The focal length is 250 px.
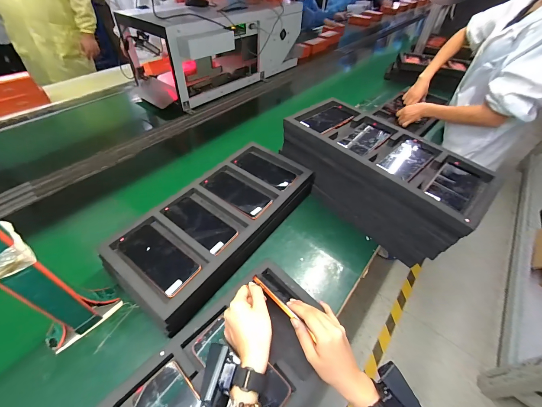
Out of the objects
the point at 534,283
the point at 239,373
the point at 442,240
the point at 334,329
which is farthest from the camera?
the point at 534,283

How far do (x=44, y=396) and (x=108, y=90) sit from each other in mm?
1230

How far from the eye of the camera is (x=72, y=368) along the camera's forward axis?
1.449 ft

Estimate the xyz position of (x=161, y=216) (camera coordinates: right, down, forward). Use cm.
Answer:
(-24.6, 2.7, 54.9)

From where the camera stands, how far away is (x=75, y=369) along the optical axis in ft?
1.45

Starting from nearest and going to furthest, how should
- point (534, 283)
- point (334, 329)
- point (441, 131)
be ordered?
point (334, 329), point (441, 131), point (534, 283)

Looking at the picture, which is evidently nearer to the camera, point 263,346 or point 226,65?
point 263,346

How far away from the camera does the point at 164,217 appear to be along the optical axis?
0.55 m

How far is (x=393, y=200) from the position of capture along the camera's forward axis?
1.812ft

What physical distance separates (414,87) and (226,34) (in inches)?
34.35

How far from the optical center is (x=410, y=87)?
117.4cm

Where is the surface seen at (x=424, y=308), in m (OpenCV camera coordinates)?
(0.802, 0.548, 1.337)

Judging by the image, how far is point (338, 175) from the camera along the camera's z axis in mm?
660

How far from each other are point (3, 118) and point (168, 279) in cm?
114.4

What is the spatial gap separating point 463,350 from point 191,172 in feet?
4.78

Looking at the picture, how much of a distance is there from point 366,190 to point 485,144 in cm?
68.3

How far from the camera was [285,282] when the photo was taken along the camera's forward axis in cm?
52.6

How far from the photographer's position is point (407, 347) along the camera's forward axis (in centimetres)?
119.2

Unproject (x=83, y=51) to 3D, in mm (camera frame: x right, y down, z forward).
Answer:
(-1324, -1073, 1694)

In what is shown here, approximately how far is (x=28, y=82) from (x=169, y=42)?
0.66 m

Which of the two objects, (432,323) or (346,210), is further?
(432,323)

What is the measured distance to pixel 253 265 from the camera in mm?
571

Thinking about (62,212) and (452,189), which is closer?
(452,189)
